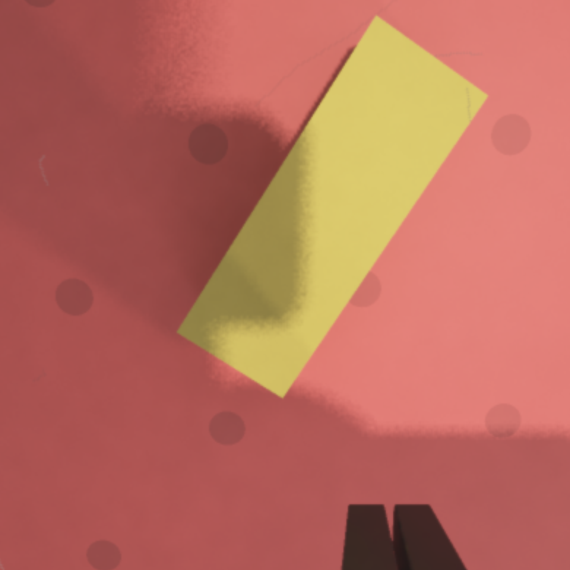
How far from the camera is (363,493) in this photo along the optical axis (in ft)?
0.451

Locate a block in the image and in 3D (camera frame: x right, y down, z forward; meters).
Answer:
(332,208), at (0.008, -0.013, 0.107)

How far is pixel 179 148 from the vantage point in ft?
0.419

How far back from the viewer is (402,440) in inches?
5.31

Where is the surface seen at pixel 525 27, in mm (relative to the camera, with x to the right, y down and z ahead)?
(44, -47, 120)

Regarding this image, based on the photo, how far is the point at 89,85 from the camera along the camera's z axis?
127 mm

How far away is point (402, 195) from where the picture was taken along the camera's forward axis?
10.6 centimetres

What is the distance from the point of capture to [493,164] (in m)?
0.124

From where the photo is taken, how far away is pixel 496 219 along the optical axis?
0.126 meters

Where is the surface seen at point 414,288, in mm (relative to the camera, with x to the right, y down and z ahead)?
(26, 1, 129)

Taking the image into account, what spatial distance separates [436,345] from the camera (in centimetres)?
13.1
